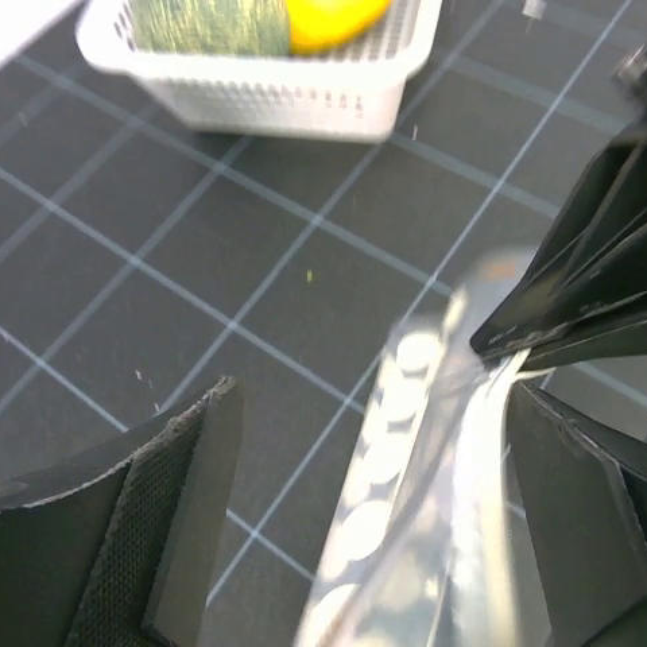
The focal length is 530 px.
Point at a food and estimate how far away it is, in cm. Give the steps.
Position in the image: (216, 27)
Edge pixels: (132, 28), (289, 28)
Size in the image = 289 - 132 = 157 px
True size: about 11.3 cm
Depth = focal length * true size / size in the image = 530 * 11.3 / 157 = 38.1 cm
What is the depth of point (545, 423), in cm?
11.3
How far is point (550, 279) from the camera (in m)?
0.17
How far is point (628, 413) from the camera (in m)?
0.35
